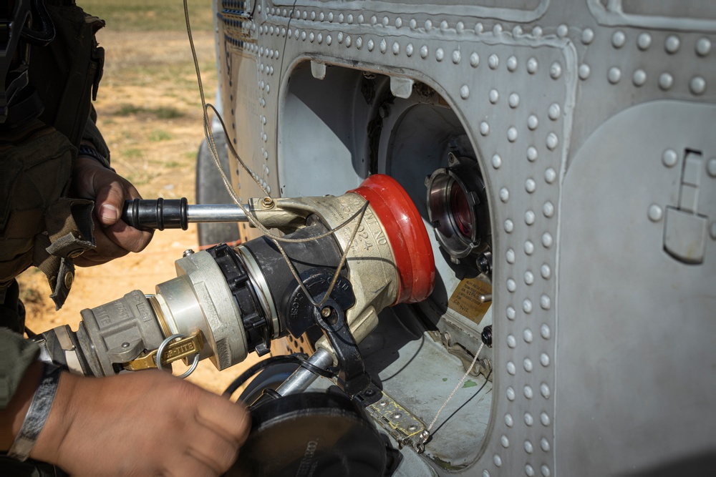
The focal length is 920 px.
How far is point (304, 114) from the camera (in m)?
1.023
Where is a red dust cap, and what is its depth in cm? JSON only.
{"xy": [402, 237], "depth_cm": 90.7}
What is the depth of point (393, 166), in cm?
103.5
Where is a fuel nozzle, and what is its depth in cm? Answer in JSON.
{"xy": [260, 280], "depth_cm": 88.2}
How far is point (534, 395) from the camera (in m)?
0.721
